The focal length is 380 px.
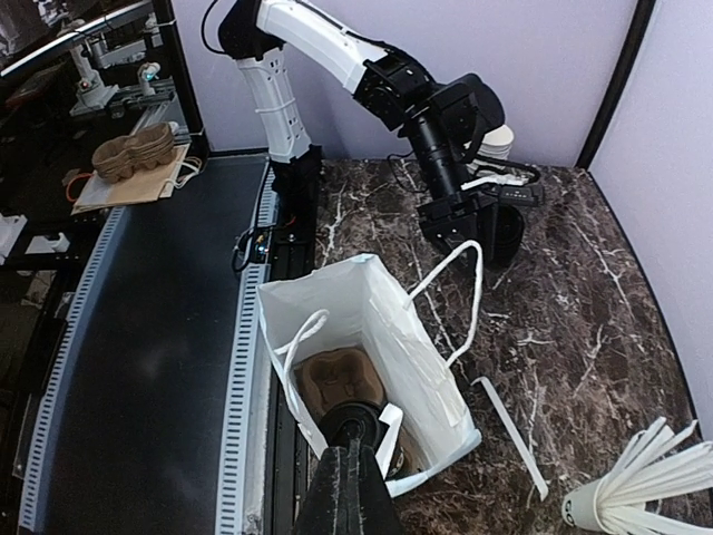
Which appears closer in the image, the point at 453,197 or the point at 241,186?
the point at 453,197

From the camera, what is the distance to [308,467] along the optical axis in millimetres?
481

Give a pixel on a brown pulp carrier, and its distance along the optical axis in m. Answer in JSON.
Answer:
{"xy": [340, 373], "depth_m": 0.529}

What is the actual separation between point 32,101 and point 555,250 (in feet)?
10.694

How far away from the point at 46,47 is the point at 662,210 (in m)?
1.370

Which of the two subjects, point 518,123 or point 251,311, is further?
point 518,123

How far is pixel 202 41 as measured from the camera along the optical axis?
0.667 metres

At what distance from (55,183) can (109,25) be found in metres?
2.187

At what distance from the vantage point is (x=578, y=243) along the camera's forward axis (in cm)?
71.3

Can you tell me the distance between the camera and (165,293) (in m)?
0.652

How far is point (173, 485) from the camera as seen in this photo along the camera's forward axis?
45.3cm

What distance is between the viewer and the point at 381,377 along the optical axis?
1.608 ft

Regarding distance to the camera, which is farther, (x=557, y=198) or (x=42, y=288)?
(x=557, y=198)

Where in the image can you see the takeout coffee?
(354, 415)

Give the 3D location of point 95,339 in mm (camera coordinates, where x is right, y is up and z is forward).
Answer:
(-462, -131, 591)

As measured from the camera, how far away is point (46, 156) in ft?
7.806

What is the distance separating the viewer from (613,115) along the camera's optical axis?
2.468 ft

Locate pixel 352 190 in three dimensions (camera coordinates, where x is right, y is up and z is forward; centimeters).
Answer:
(1.3, 16.6, 80.3)

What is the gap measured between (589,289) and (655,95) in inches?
18.55
